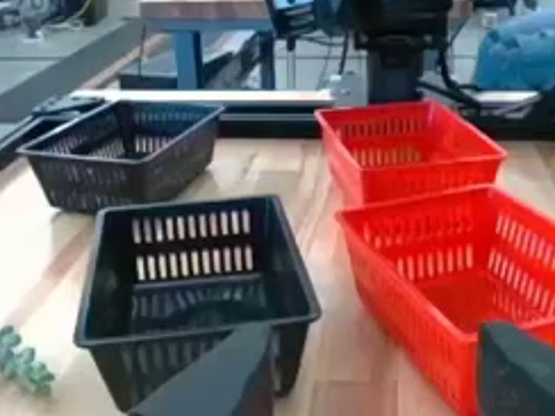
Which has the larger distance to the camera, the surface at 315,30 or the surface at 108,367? the surface at 315,30
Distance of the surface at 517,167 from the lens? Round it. about 25 inches
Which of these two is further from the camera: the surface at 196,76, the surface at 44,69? the surface at 44,69
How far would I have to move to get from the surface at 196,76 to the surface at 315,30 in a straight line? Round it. about 50 inches
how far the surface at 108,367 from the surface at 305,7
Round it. about 13 inches
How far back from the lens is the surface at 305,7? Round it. about 22 inches
